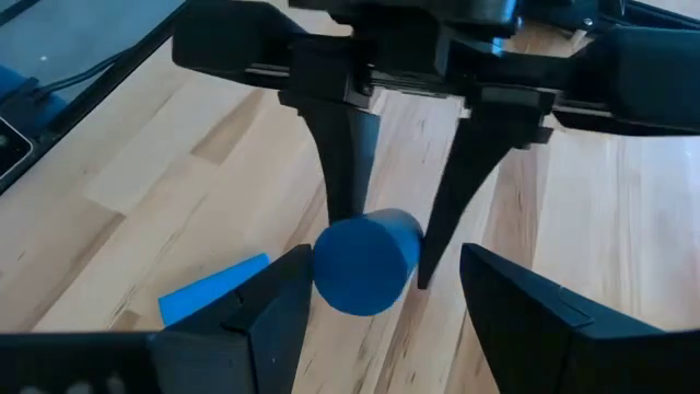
farther from viewpoint pixel x=137, y=294 vs pixel x=540, y=338 - Pixel x=137, y=294
pixel x=209, y=261 z-depth - 26.2 cm
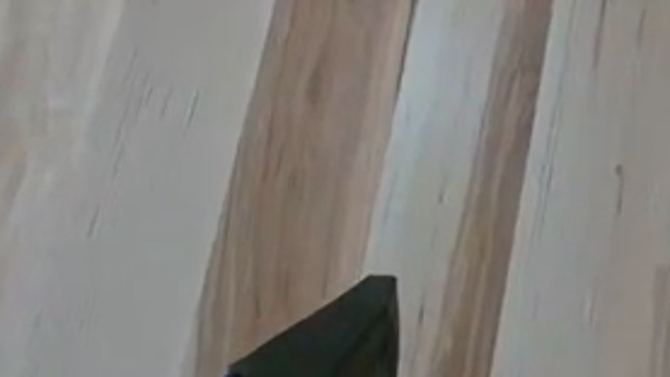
pixel x=591, y=373 z-depth - 23.2 cm
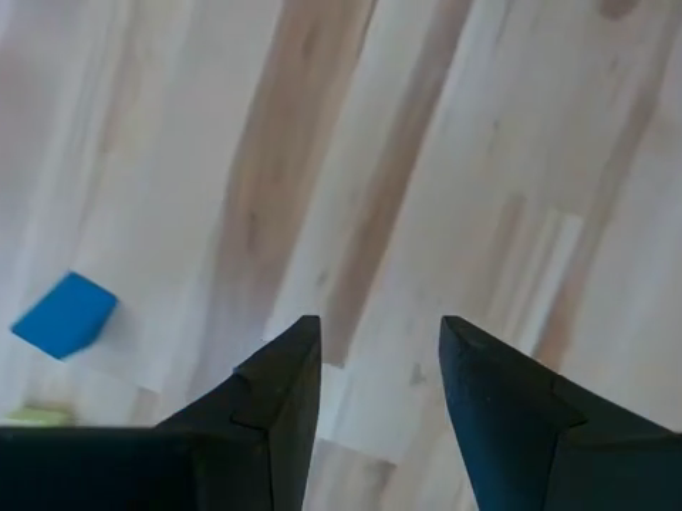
pixel x=385, y=129 z-depth - 22.9 cm
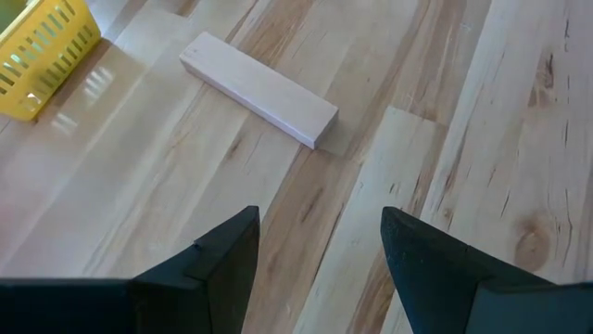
pixel x=485, y=31 z-depth - 23.0 cm
